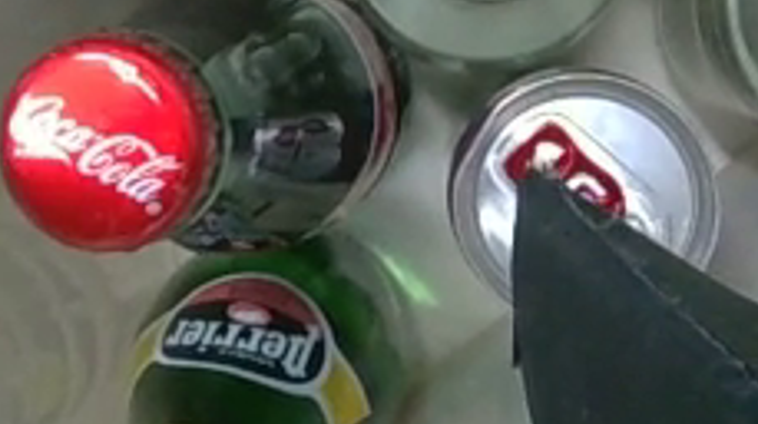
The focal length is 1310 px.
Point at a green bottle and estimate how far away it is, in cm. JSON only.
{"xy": [273, 352], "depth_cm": 27.4}
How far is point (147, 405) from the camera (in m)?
0.27
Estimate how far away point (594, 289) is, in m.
0.11
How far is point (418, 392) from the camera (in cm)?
36.8
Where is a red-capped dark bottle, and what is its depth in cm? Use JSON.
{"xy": [230, 48], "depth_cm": 21.5}
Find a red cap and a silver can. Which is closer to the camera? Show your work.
Red cap: pixel (110, 144), depth ≈ 15.8 cm
Silver can: pixel (610, 137), depth ≈ 25.7 cm
Depths: 15.8 < 25.7
Answer: red cap
